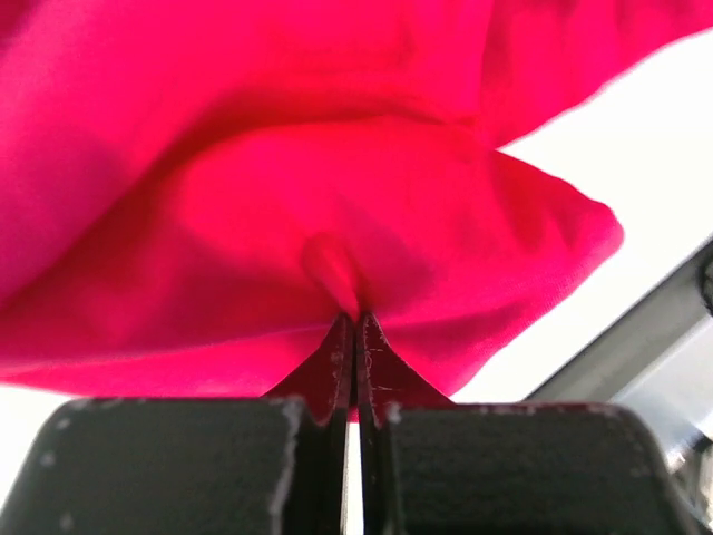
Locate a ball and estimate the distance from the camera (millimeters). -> not in view
Looking at this photo, what's the depth of the point at (18, 74)? -> 114 millimetres
Find the red cloth. Give the pixel, then the depth in millimeters. -> (334, 212), 150 millimetres
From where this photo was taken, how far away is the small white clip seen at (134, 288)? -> no small white clip in view
